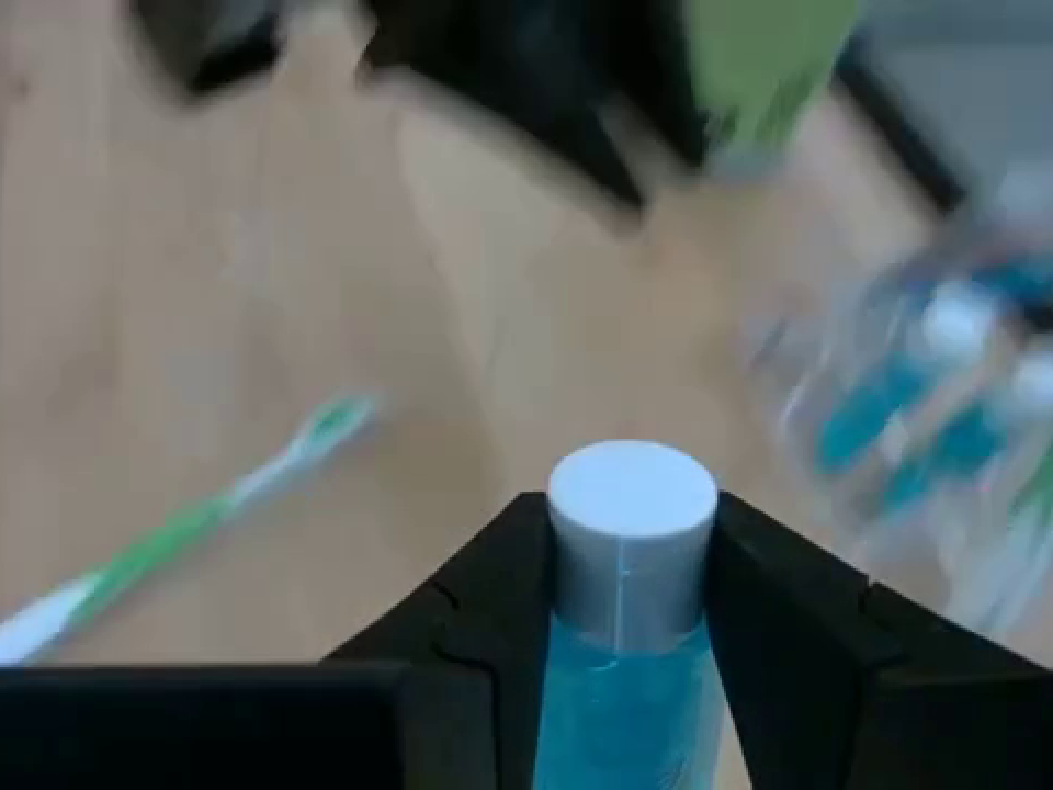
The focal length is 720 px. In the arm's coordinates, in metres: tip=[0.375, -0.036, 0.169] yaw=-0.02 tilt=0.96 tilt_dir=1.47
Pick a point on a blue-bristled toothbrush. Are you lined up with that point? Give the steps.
Blue-bristled toothbrush: pixel (71, 606)
Going straight down, the gripper lands at: (624, 521)
Error right in the image ≈ -0.156 m
Error up in the image ≈ 0.030 m, ignoring height (the point only appears below the landing spot because of the viewpoint)
Image right, in the arm's axes = (cos(yaw), sin(yaw)) = (cos(-0.02), sin(-0.02)) = (1.000, -0.020)
Image up, in the arm's axes = (-sin(yaw), cos(yaw)) = (0.020, 1.000)
Move = error right × image right + error up × image up = -0.156 × (1.000, -0.020) + 0.030 × (0.020, 1.000) = (-0.155, 0.033) m
Goal = tip + move = (0.375, -0.036) + (-0.155, 0.033) = (0.220, -0.003) m
Distance to move = √((-0.155)² + 0.033²) = 0.158 m
Lined up (within 0.02 m)? 0.158 ≥ 0.02, so no
